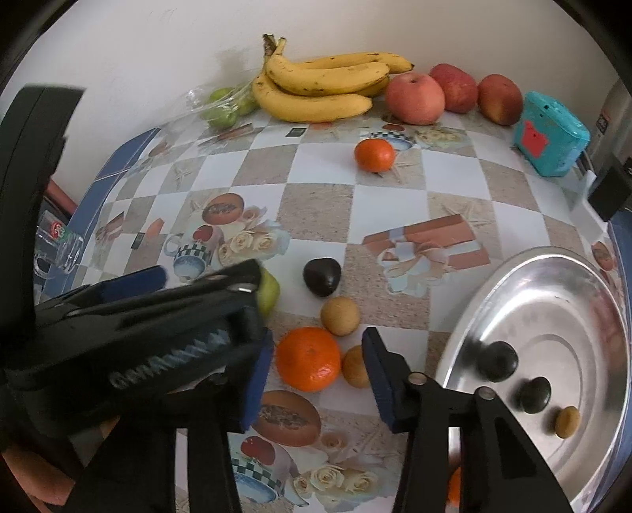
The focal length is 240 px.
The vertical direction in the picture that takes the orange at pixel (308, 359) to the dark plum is up.
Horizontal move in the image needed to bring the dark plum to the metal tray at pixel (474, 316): right.
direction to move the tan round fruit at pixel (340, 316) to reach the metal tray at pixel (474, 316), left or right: right
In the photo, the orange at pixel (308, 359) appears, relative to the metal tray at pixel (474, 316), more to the left.
